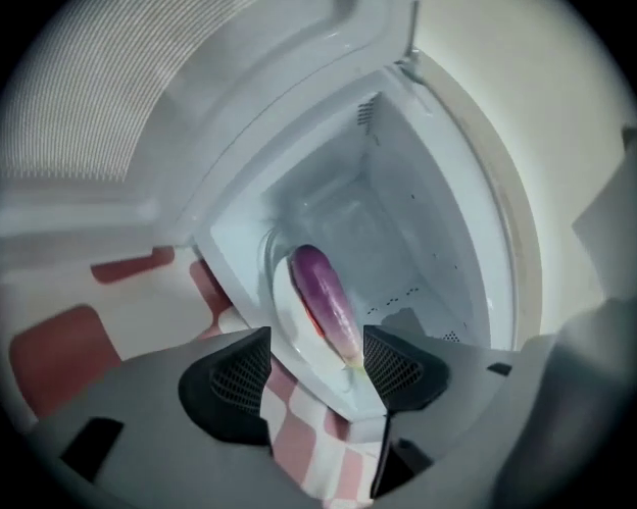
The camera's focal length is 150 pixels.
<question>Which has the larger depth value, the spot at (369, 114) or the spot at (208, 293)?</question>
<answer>the spot at (208, 293)</answer>
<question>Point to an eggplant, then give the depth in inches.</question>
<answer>(324, 297), 6 inches</answer>
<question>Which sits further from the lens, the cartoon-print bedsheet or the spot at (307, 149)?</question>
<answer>not in view</answer>
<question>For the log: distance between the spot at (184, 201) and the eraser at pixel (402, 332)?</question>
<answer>eraser not visible</answer>
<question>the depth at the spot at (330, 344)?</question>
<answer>approximately 7 inches</answer>
